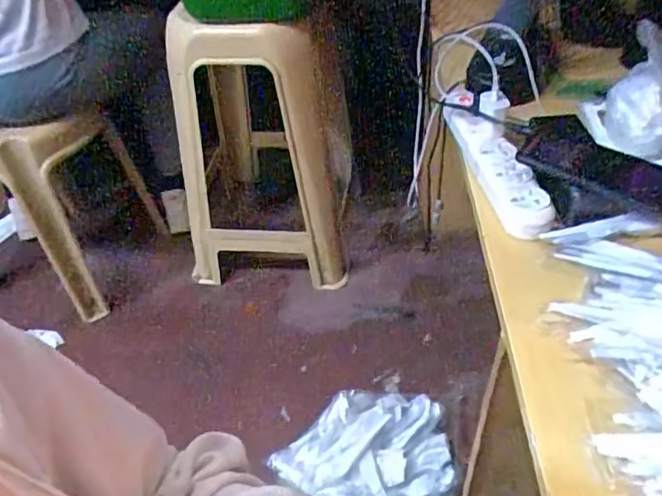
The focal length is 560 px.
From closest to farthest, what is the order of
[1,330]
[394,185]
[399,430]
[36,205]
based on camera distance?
[1,330], [399,430], [36,205], [394,185]

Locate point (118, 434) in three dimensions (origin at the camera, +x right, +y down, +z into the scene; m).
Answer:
(-0.105, 0.092, 0.279)

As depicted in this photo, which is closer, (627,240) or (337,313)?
(627,240)

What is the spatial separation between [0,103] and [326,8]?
2.006ft

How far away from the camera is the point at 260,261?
4.257ft

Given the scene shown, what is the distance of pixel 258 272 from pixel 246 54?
52.2cm

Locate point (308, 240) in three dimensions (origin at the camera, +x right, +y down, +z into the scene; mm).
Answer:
(-49, -17, 1227)

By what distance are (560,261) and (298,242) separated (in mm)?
727

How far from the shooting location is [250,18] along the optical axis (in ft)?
3.301

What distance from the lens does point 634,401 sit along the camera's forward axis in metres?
0.440

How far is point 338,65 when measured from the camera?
105.1cm

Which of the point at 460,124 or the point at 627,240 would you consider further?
the point at 460,124

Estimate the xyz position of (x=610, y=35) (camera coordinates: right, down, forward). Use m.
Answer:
(0.423, -0.321, 0.848)

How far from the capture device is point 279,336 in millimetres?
1290

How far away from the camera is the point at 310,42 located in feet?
3.171

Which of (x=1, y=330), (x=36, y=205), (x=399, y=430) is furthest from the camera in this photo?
(x=36, y=205)

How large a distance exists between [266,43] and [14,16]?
0.415 m

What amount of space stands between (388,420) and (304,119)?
2.052 feet

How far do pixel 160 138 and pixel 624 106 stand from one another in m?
0.959

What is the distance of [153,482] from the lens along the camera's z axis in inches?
11.71

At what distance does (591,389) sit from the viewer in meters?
0.457

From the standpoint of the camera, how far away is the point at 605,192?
576mm

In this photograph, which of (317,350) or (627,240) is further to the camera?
(317,350)
